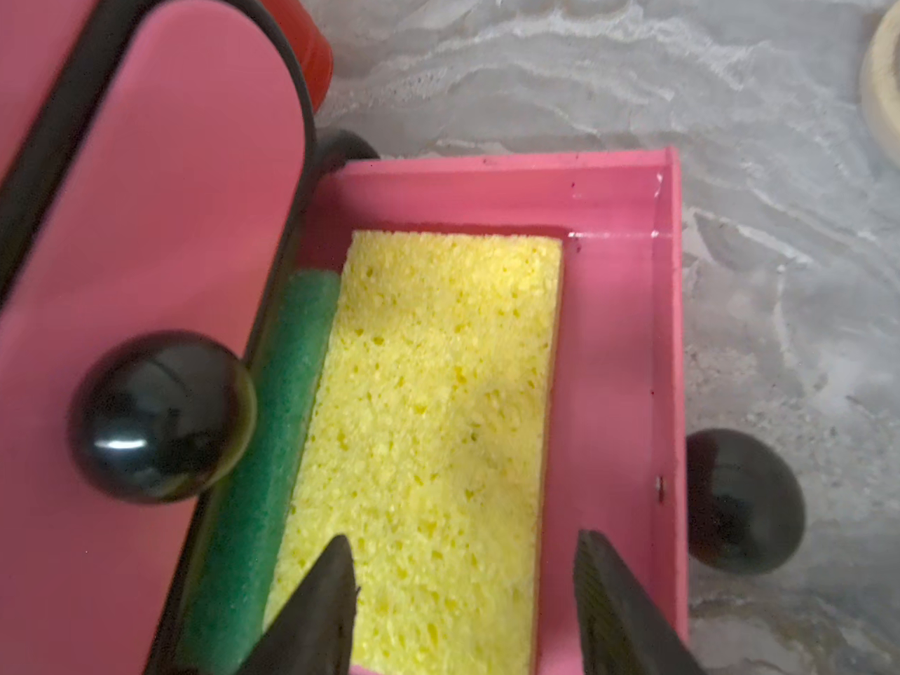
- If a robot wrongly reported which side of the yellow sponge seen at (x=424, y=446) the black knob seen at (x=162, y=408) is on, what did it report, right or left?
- Right
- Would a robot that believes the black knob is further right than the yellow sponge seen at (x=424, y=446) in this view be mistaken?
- Yes
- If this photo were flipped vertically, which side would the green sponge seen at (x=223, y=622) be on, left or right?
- Left
